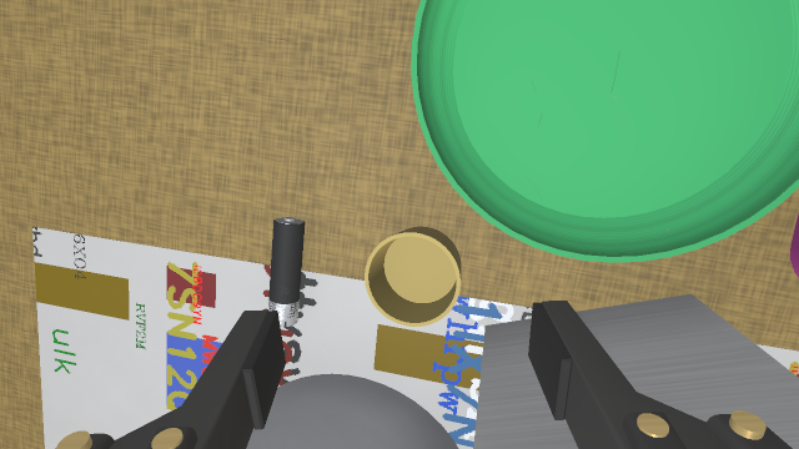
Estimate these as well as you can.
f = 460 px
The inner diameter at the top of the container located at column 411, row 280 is 3.6 centimeters.
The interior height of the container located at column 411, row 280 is 2.0 centimeters.
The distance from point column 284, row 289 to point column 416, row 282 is 6.1 centimeters.
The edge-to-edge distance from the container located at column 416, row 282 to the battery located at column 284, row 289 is 3.7 centimeters.
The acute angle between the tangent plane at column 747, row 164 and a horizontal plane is 31 degrees.
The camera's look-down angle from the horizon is 74 degrees.
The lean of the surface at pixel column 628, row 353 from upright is 0 degrees.
